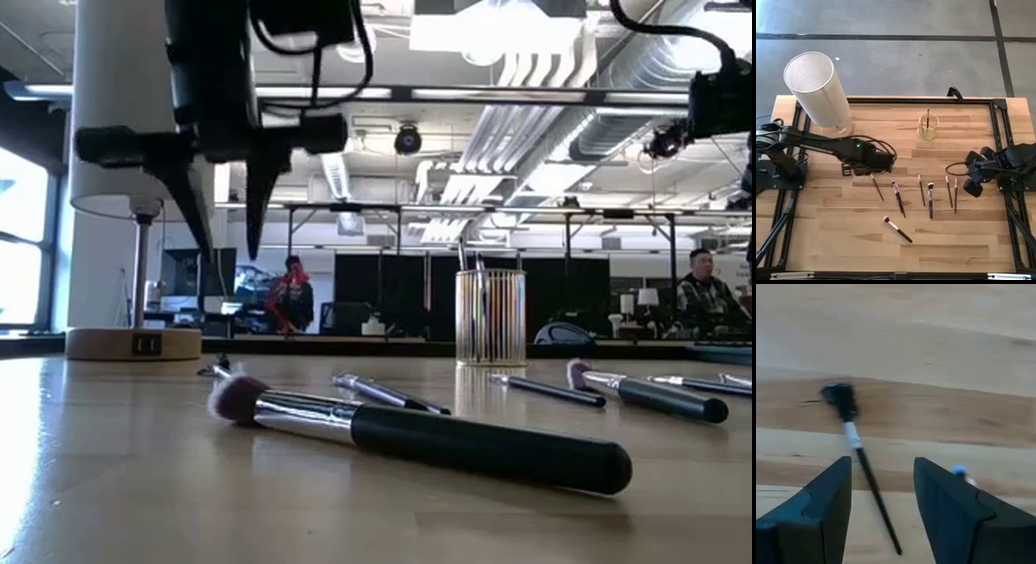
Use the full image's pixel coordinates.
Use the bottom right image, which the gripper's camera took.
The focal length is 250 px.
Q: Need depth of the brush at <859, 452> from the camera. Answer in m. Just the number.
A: 0.194
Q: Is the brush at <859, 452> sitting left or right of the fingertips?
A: left
